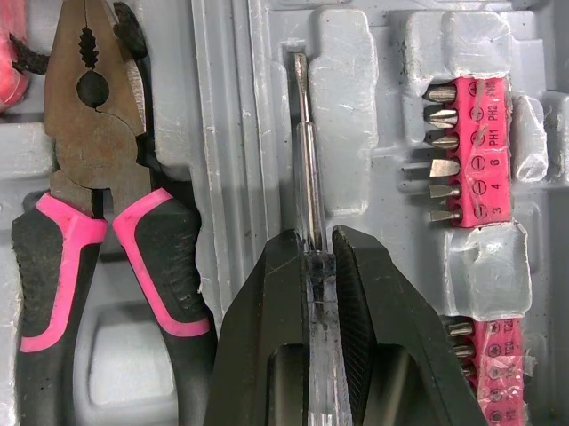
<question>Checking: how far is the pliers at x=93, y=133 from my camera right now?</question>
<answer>96 mm.</answer>
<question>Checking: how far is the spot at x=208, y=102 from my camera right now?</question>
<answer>100 mm.</answer>
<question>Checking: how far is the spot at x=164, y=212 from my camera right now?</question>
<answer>98 mm.</answer>
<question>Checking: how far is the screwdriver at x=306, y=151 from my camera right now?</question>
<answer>105 mm.</answer>
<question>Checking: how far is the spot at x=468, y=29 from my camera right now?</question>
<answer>110 mm.</answer>
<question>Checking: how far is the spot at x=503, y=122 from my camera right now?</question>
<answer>113 mm.</answer>
